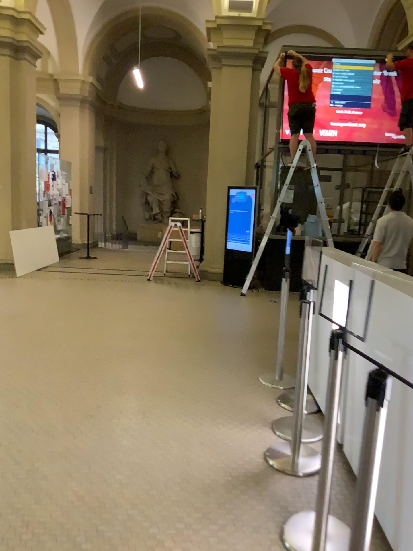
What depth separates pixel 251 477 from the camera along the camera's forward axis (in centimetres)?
252

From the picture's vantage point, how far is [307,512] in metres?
2.14

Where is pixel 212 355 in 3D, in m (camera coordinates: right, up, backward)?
(0.05, -0.80, -4.48)

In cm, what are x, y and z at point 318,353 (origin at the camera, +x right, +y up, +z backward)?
(85, -60, -349)

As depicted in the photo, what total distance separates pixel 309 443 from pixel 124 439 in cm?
118

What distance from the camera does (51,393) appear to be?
345cm

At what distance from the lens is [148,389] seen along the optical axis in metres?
3.60

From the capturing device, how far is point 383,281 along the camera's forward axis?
1.87 m

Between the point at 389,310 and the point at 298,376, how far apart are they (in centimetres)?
170

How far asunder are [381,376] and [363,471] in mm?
327

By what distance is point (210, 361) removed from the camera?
430cm

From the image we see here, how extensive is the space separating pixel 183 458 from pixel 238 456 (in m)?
0.34

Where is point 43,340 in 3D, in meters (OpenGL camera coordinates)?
(-1.68, -0.67, -4.66)

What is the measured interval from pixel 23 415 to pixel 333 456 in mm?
2033

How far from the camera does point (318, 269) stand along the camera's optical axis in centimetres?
316

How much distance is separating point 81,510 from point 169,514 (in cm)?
42

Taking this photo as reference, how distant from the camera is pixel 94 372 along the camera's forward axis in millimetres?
3896

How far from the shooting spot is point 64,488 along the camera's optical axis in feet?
7.72
